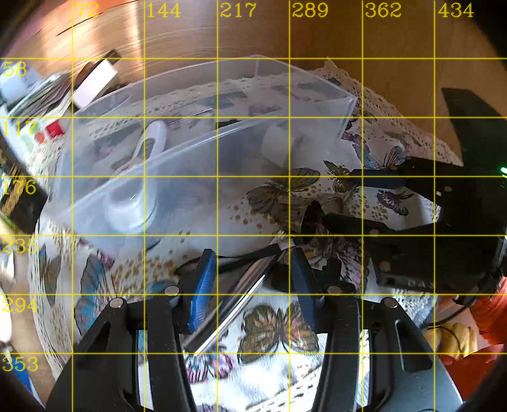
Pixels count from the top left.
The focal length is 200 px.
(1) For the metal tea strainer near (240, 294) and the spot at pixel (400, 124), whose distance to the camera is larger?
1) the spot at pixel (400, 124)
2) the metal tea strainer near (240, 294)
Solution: 1
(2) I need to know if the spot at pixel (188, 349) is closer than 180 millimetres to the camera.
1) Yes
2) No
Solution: 1
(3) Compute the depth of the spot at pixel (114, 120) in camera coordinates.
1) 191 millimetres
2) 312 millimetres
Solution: 1
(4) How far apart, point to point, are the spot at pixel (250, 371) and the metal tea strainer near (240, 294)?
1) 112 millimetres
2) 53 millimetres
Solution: 2
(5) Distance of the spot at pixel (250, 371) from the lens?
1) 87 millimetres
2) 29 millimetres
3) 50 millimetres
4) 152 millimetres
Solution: 1
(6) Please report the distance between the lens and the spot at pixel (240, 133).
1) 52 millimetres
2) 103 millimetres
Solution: 2
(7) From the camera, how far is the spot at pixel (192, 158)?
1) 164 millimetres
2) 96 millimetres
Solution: 2
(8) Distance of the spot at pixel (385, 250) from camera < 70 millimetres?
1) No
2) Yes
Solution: 1
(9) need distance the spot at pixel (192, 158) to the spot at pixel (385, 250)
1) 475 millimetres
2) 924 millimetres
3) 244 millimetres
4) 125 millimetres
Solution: 4
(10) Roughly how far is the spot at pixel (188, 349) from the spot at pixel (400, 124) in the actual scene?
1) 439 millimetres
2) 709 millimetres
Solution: 1
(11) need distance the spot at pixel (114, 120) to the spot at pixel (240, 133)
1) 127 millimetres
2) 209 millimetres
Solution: 2
